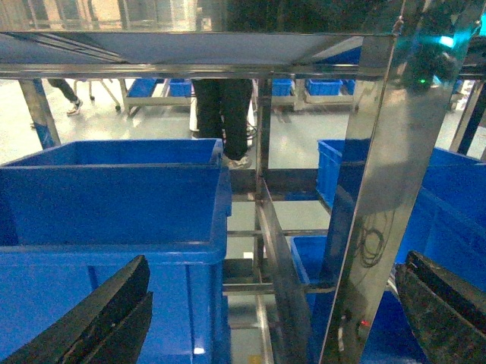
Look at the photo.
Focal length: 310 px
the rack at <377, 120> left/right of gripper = right
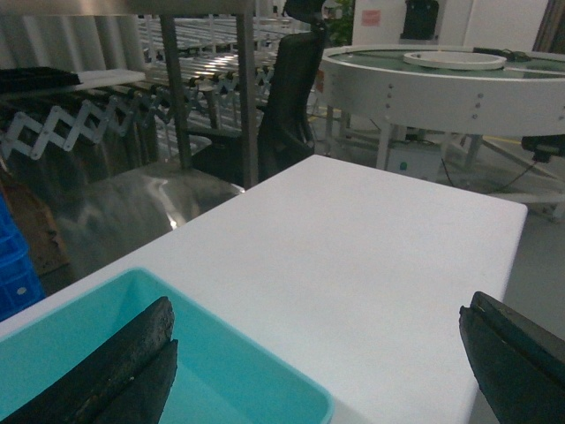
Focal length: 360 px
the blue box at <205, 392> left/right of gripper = left
